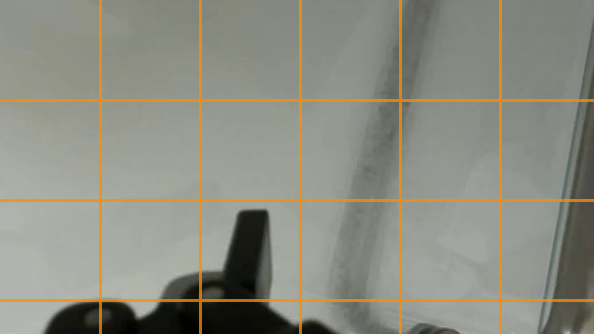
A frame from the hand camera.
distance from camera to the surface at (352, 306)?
approximately 295mm
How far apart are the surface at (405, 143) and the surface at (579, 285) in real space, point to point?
approximately 123mm
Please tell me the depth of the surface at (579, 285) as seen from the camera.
approximately 219mm
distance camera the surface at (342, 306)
approximately 297mm
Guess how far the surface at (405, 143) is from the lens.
approximately 321mm
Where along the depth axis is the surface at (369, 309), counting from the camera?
approximately 288mm
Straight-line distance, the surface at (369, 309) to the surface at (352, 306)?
approximately 10mm
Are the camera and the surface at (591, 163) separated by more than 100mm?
yes
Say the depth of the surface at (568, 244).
approximately 224mm
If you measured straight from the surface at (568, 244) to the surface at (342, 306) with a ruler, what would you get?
approximately 112mm
